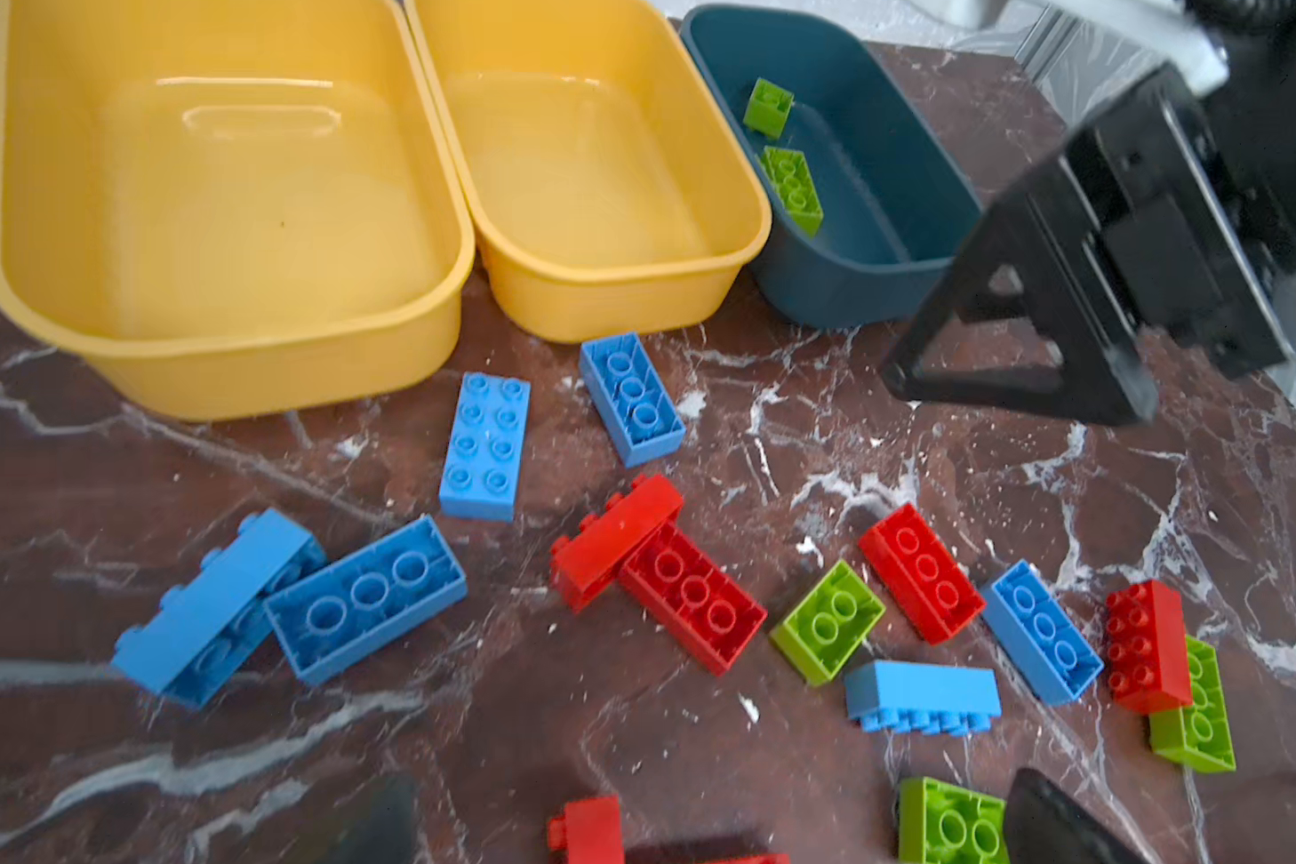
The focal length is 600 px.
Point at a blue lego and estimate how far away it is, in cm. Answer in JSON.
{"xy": [1040, 638], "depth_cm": 31.7}
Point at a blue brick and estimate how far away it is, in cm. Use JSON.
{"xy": [180, 657], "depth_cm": 20.1}
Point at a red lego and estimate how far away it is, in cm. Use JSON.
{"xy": [927, 583], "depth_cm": 32.0}
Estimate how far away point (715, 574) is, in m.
0.282
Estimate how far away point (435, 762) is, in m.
0.234
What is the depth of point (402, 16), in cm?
32.7
